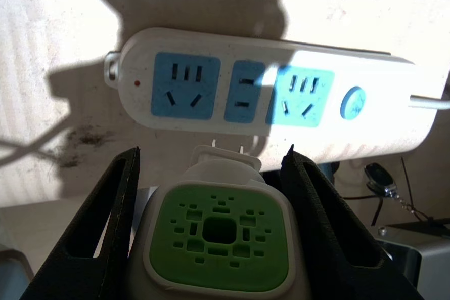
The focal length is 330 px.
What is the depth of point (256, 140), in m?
0.23
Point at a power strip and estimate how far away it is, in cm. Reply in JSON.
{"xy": [200, 82], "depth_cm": 18.0}
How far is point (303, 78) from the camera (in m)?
0.18
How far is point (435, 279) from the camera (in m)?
0.41
